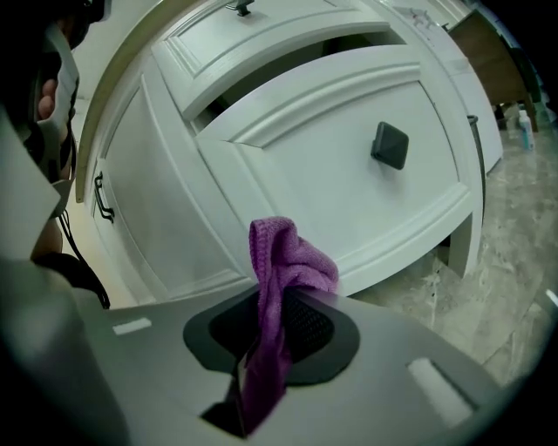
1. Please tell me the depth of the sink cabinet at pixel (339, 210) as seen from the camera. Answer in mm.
105 millimetres
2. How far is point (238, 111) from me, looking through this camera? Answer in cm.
8.6 centimetres
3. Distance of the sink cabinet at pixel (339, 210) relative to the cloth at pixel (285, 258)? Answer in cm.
6.0 centimetres
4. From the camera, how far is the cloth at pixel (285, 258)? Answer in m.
0.099 metres
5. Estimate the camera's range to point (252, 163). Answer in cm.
9.9 centimetres
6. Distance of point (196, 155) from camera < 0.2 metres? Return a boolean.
true
